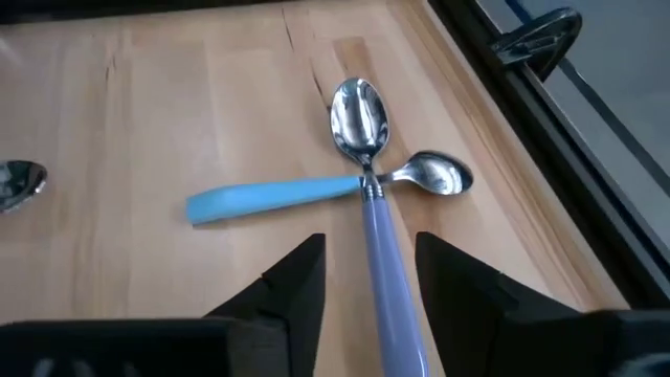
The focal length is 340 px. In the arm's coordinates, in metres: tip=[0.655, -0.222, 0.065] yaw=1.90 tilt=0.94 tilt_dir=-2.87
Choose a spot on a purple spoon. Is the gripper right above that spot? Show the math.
Purple spoon: at (379, 246)
Going straight down, the gripper lands at: (354, 295)
Gap right in the image ~ 0.011 m
Gap up in the image ~ 0.020 m
Image right, in the arm's axes = (cos(yaw), sin(yaw)) = (cos(1.90), sin(1.90)) = (-0.323, 0.946)
Image up, in the arm's axes = (-sin(yaw), cos(yaw)) = (-0.946, -0.323)
Move = gap right * image right + gap up * image up = 0.011 * (-0.323, 0.946) + 0.020 * (-0.946, -0.323) = (-0.022, 0.004) m
New position = tip + move = (0.655, -0.222) + (-0.022, 0.004) = (0.633, -0.218) m
Length of the move = sqrt((-0.022)**2 + 0.004**2) = 0.022 m
Lined up (within 0.02 m)? 0.022 >= 0.02, so no
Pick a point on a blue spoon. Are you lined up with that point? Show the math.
Blue spoon: at (274, 197)
Going straight down, the gripper lands at: (354, 295)
Gap right in the image ~ -0.040 m
Gap up in the image ~ 0.044 m
Image right, in the arm's axes = (cos(yaw), sin(yaw)) = (cos(1.90), sin(1.90)) = (-0.323, 0.946)
Image up, in the arm's axes = (-sin(yaw), cos(yaw)) = (-0.946, -0.323)
Move = gap right * image right + gap up * image up = -0.040 * (-0.323, 0.946) + 0.044 * (-0.946, -0.323) = (-0.029, -0.052) m
New position = tip + move = (0.655, -0.222) + (-0.029, -0.052) = (0.626, -0.274) m
Length of the move = sqrt((-0.029)**2 + (-0.052)**2) = 0.060 m
Lined up (within 0.02 m)? 0.060 >= 0.02, so no
